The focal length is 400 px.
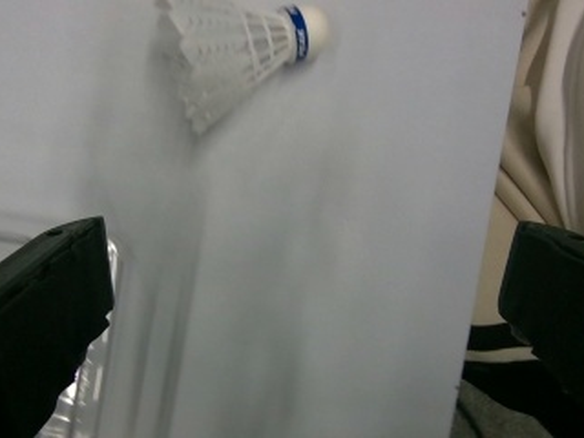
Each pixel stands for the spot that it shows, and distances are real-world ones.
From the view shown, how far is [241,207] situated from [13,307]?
15.7 centimetres

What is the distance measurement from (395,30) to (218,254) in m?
0.153

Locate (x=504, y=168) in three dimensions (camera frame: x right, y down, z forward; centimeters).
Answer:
(14.2, -3.4, 27.4)

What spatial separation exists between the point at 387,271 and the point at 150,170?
139 mm

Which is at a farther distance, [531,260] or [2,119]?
[2,119]

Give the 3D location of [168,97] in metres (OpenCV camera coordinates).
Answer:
(-0.066, -0.065, 0.209)

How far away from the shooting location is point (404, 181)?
216 mm

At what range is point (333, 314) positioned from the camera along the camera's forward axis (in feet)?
0.712

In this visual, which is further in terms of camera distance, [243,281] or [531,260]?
[243,281]

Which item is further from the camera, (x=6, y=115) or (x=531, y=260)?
(x=6, y=115)

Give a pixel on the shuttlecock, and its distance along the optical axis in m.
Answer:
[238,46], 0.167 m

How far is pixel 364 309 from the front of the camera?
0.218 m

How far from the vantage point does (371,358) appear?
0.219m

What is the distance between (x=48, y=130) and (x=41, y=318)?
18.0cm

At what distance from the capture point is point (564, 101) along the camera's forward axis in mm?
251

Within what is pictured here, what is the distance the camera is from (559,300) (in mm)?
78

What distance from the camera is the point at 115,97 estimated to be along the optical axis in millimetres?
208

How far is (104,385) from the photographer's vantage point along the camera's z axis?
0.693 ft
